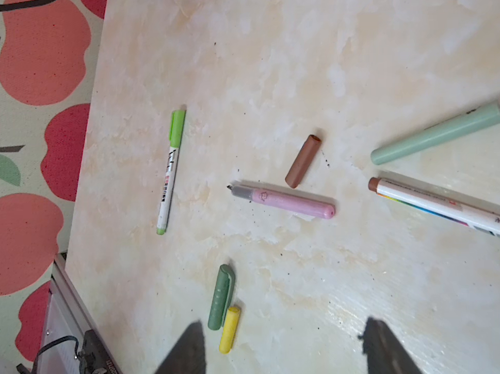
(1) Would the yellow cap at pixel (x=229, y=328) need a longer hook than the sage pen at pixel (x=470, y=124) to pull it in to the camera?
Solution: yes
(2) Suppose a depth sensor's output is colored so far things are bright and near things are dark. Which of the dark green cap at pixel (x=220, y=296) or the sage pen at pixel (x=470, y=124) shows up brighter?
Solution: the dark green cap
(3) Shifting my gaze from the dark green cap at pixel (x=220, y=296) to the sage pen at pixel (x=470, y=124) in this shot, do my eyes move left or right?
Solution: right
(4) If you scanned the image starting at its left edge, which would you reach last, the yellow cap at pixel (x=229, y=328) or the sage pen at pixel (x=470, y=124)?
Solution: the sage pen
